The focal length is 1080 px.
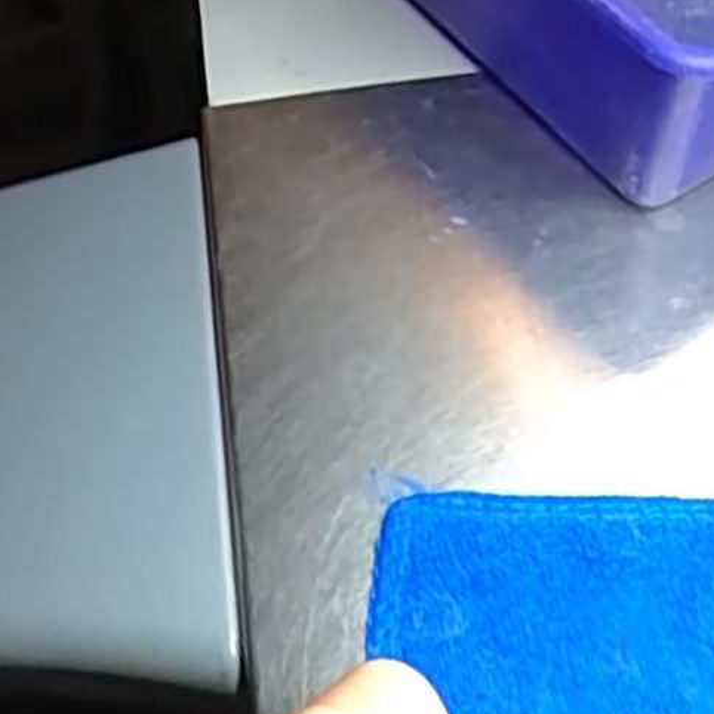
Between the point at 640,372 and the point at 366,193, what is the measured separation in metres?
0.089

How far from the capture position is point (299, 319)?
0.893 feet

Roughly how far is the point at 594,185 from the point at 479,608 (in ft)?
0.394

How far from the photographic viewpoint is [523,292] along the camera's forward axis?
0.270 metres

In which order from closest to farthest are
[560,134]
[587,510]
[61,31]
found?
[587,510] → [560,134] → [61,31]

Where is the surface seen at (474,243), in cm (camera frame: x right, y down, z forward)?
(3.1, -3.0, 27.9)

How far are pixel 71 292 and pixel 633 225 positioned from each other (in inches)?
6.87

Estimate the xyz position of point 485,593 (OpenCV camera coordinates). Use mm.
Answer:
(27, 49, 231)

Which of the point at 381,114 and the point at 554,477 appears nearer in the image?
the point at 554,477

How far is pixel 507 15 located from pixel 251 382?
11.8 cm

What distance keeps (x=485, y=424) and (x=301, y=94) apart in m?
0.123

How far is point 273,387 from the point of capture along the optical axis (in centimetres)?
26.4

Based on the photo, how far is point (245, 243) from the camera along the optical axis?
28.7 centimetres

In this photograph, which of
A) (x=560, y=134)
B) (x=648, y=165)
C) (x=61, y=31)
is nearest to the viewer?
(x=648, y=165)

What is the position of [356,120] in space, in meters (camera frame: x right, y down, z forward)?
(0.000, -0.068, 0.307)

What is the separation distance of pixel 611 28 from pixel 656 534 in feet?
0.363

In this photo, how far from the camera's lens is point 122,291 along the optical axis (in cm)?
34.7

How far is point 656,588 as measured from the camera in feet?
0.742

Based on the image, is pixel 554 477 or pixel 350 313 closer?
pixel 554 477

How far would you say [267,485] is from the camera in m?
0.251

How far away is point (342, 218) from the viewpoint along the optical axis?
288 mm

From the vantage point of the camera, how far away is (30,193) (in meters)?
0.325

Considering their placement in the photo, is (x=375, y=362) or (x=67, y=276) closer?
(x=375, y=362)
